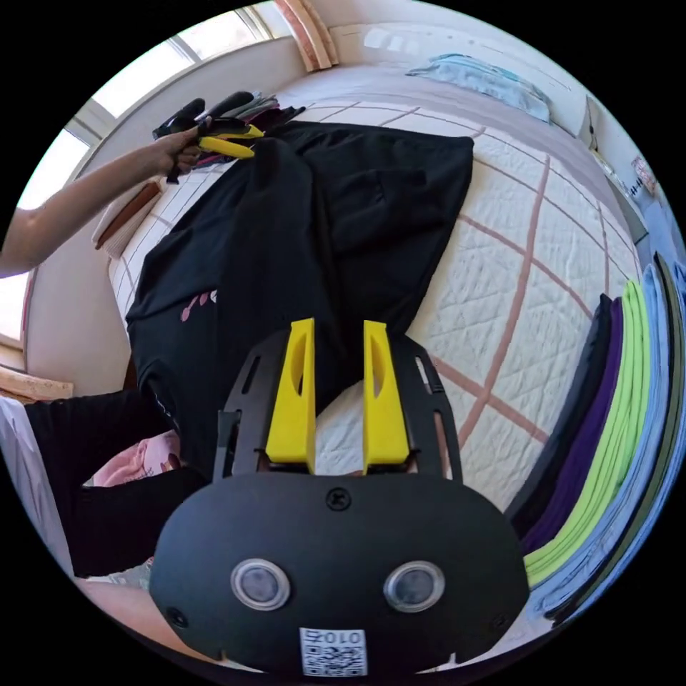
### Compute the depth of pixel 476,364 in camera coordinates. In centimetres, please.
16.3 cm

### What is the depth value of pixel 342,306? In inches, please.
7.4 in

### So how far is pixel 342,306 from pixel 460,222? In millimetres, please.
178 mm

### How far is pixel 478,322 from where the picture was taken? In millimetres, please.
168 mm

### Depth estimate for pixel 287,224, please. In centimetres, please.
21.3 cm

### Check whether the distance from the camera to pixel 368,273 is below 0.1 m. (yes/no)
No

